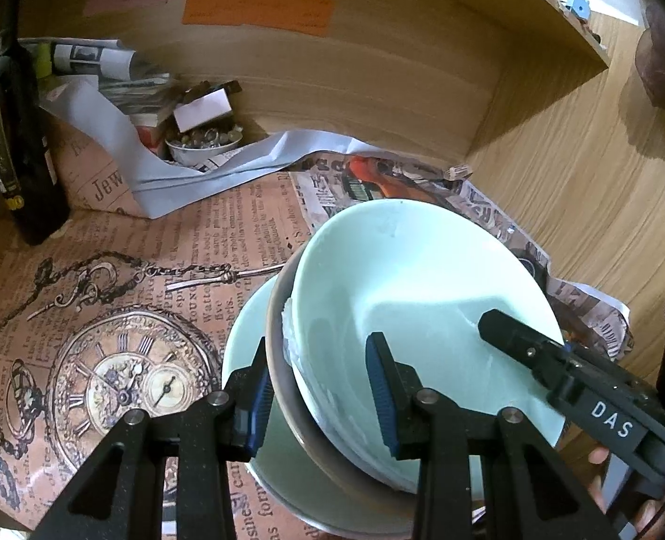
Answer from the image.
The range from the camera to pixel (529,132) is 0.336 meters.
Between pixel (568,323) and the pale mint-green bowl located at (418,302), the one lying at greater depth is pixel (568,323).
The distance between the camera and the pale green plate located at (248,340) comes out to 0.146 meters.
